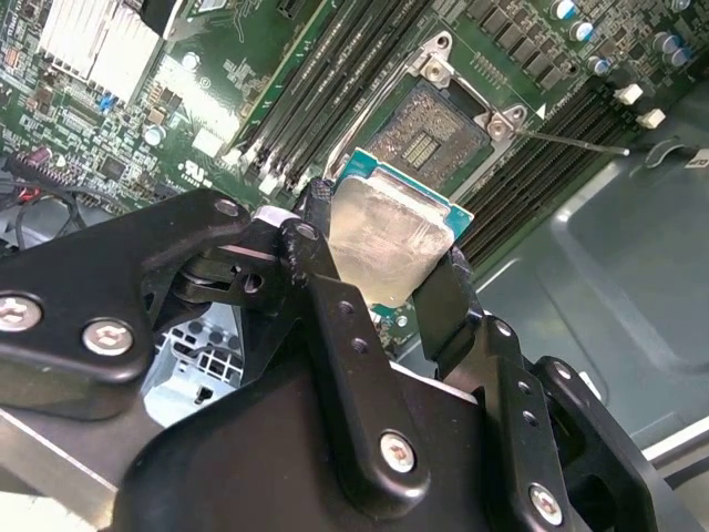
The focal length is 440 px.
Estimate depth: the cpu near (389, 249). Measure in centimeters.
14.6 cm.
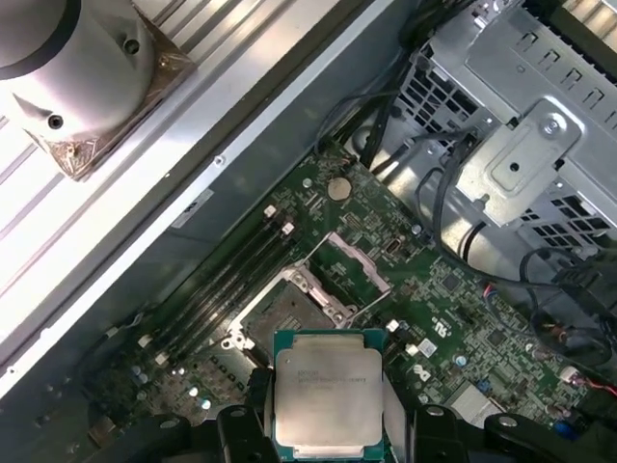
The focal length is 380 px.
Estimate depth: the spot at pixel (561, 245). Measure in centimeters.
31.1 cm.
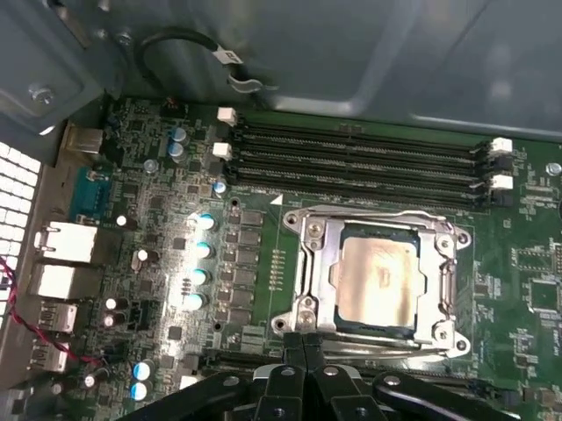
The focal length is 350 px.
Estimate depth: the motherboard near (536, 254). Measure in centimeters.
18.9 cm.
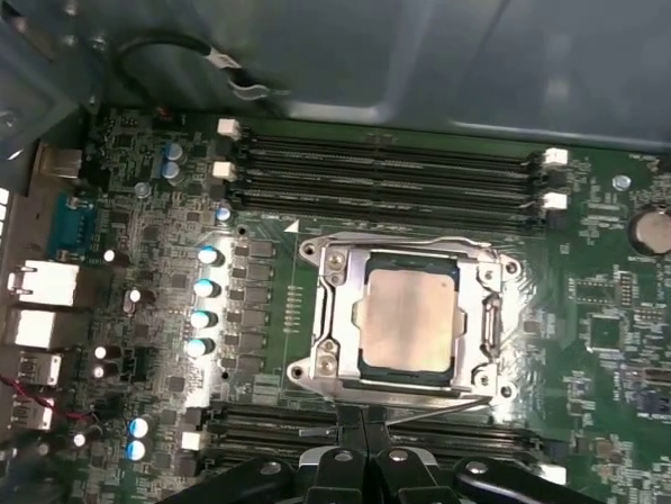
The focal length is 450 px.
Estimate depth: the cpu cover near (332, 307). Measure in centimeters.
19.9 cm.
